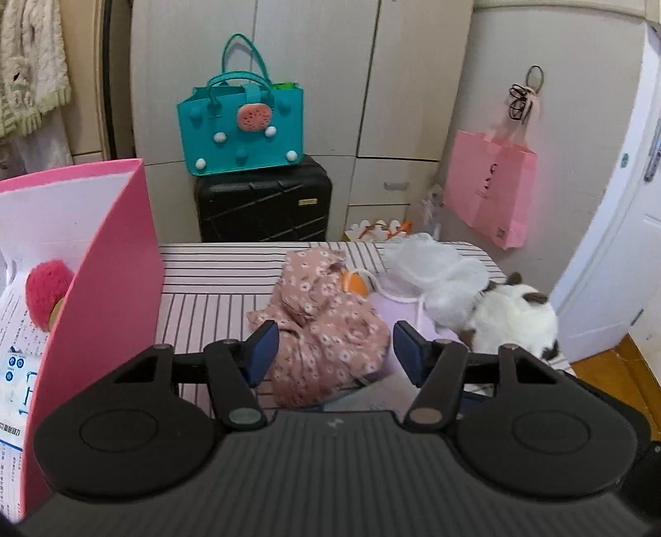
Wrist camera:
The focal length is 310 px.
Compute the depth of the crumpled floral fabric near x=326, y=326 in camera coordinates. No need to be exact. Spell it out. sixteen centimetres
what is distance between the pink box near x=108, y=264 and the crumpled floral fabric near x=326, y=326
No need to be exact. Spell it out. twelve centimetres
How far off is the pink box near x=108, y=264 from whoever took this picture? No need to be exact. Spell it out. thirteen centimetres
i need the depth for the spot at x=382, y=280
No need to be exact. Spell it out. twenty-two centimetres
How far do you reckon the spot at x=312, y=282 is from the spot at x=444, y=35? No need to be exact. Spell it out. one hundred three centimetres
